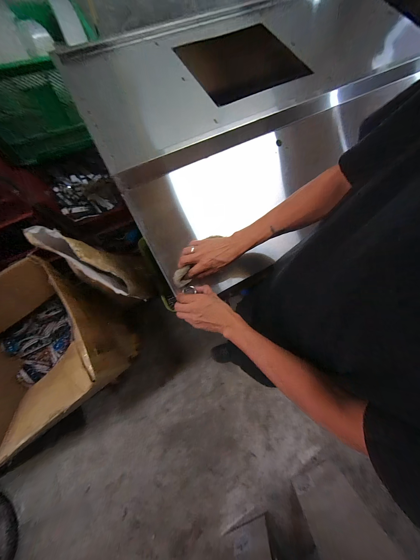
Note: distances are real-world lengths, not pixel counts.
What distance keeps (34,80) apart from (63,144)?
0.224 m

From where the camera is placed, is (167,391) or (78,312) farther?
(167,391)

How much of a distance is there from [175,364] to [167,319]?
303 mm

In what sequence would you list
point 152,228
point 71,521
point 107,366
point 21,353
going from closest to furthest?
point 152,228 → point 107,366 → point 21,353 → point 71,521

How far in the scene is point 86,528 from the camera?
1.006 m

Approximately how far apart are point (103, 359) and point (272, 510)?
1.269 metres

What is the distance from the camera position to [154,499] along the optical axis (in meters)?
1.050

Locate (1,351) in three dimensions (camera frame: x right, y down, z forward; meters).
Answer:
(-0.972, 0.331, 0.887)

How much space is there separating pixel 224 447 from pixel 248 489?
0.229 meters

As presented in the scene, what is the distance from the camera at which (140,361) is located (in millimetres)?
1195

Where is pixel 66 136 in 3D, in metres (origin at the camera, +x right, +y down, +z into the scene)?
(-0.628, -0.629, 0.836)

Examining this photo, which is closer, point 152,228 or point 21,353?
point 152,228

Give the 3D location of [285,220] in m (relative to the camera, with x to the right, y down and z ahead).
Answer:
(0.159, -0.124, 0.399)

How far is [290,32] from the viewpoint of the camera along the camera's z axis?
2.535 feet

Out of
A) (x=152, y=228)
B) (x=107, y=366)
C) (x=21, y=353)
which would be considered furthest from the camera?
(x=21, y=353)

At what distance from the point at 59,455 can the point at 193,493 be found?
794 mm

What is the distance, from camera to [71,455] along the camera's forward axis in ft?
3.577

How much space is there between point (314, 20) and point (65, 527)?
264.0cm

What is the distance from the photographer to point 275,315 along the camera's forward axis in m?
0.463

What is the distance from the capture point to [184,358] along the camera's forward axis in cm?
128.5

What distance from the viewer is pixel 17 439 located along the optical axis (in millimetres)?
626

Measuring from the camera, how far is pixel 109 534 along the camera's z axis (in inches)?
39.24
